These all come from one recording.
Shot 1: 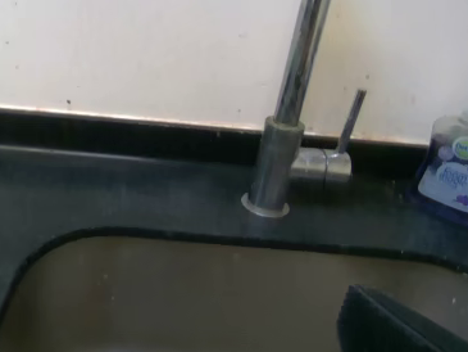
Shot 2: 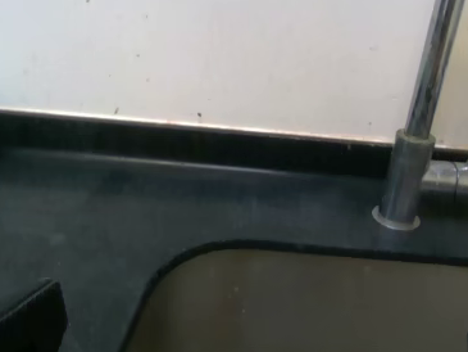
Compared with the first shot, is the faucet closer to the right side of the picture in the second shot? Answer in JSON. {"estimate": "yes"}
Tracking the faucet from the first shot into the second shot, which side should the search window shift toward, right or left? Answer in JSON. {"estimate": "right"}
